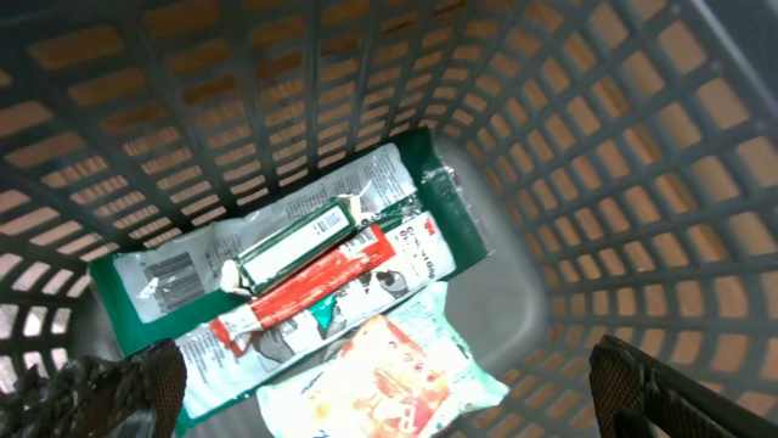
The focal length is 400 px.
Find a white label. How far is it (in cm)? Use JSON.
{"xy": [285, 253], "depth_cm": 29.4}
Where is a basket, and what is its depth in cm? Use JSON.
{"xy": [185, 105], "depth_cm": 18.5}
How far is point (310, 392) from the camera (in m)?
0.20
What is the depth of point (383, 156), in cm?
35.2
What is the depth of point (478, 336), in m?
0.35
